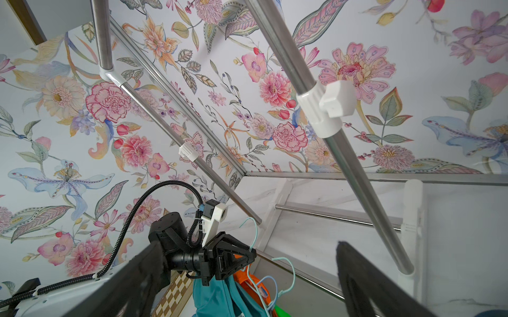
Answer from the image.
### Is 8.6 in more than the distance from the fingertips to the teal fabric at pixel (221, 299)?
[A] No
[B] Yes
A

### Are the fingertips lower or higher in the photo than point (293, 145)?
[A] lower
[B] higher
A

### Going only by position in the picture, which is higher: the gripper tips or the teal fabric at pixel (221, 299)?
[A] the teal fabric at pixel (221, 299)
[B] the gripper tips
B

